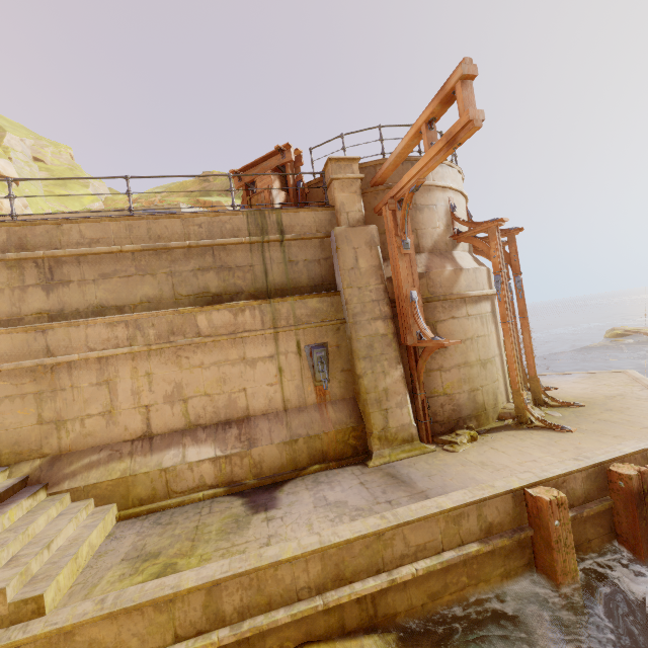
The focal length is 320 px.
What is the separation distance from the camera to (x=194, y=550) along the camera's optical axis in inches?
187

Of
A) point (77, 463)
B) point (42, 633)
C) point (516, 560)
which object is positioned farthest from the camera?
point (77, 463)

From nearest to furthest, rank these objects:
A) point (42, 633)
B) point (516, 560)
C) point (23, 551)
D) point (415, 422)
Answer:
point (42, 633) < point (23, 551) < point (516, 560) < point (415, 422)

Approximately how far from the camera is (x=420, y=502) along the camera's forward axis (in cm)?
511

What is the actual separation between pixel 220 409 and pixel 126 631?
11.7ft

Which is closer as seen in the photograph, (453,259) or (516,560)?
(516,560)

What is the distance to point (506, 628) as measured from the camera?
16.6 feet

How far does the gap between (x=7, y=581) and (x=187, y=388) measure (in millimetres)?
3521

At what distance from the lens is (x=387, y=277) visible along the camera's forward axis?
25.8 ft

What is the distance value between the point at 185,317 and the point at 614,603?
9430 millimetres

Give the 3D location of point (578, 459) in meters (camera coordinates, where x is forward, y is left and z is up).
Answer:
(5.74, -4.51, -2.39)

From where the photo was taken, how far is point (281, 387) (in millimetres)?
7246

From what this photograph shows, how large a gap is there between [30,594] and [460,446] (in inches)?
282

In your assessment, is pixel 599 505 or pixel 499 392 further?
pixel 499 392

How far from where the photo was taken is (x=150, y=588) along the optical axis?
13.3 feet

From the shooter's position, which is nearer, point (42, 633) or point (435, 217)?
point (42, 633)

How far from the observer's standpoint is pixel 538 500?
4.95 m

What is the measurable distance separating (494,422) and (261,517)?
6.12 meters

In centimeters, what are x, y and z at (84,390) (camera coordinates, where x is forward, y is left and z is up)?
(636, 470, -130)

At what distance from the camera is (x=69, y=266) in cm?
658

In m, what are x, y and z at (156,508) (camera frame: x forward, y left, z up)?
(6.06, 3.14, -3.46)

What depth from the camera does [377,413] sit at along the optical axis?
7086 millimetres

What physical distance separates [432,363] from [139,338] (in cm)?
654
